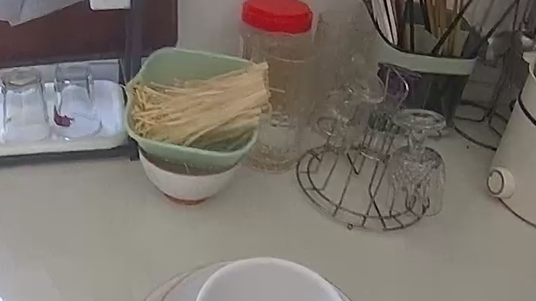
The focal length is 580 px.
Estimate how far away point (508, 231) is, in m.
0.681
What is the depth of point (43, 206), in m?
0.615
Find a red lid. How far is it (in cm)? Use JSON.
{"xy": [275, 14], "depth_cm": 67.4}
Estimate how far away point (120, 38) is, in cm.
62.9
